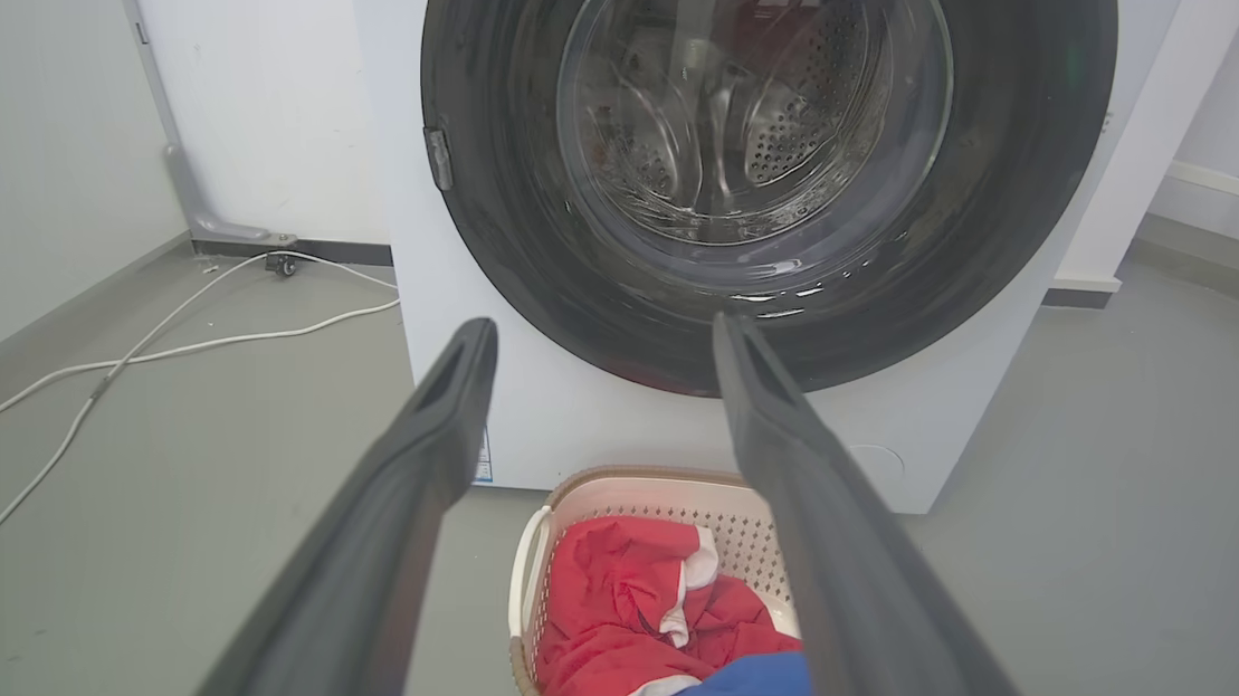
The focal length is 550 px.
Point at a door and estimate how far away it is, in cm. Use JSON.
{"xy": [1037, 132], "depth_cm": 38.6}
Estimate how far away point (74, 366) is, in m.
0.85
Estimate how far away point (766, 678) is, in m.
0.37
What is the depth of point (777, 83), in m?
0.45
